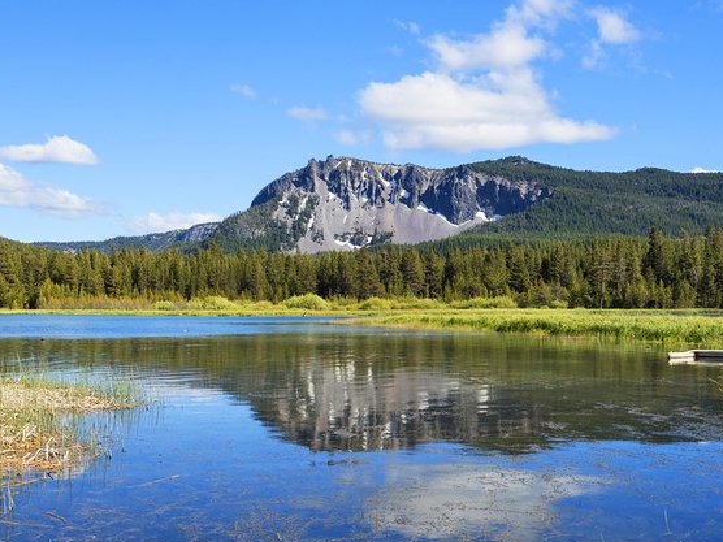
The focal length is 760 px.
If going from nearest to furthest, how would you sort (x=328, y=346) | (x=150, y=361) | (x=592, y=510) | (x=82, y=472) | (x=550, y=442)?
(x=592, y=510), (x=82, y=472), (x=550, y=442), (x=150, y=361), (x=328, y=346)

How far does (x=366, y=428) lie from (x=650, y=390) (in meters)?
15.5

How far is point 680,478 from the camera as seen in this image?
60.5 feet

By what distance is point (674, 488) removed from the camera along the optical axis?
57.9 ft

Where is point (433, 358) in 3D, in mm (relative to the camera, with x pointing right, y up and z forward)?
(4838, -5863, 51091)

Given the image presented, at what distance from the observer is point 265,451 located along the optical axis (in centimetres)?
2138

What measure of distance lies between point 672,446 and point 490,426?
221 inches

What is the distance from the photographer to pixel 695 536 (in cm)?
1425

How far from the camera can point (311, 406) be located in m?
29.7

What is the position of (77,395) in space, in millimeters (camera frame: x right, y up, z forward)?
(-11054, -4861, 29167)

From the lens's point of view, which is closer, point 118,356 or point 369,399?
point 369,399

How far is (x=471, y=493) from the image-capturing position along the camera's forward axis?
1692cm

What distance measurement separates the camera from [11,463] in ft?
61.9

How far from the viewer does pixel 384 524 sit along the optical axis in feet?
48.5

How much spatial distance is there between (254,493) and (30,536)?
484 centimetres

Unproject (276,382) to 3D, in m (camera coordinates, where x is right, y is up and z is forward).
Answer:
(-4.20, -5.51, 37.22)

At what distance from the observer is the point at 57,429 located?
22.7m

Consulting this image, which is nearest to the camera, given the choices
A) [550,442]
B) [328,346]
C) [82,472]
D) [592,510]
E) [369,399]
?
[592,510]

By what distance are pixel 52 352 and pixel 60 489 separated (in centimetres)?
3960

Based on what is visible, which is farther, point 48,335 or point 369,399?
point 48,335

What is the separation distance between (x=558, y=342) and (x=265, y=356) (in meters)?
27.1

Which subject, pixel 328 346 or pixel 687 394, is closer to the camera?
pixel 687 394

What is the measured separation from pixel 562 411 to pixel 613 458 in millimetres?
7855
